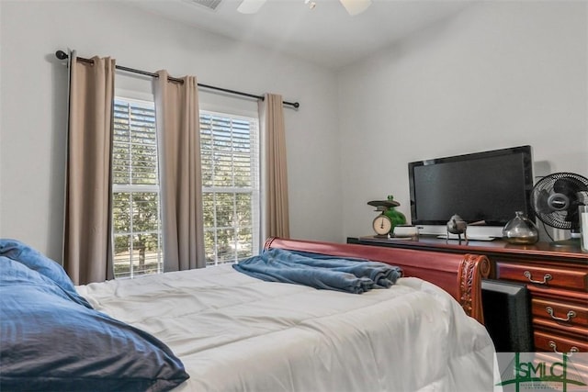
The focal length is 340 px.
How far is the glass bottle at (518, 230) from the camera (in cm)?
211.9
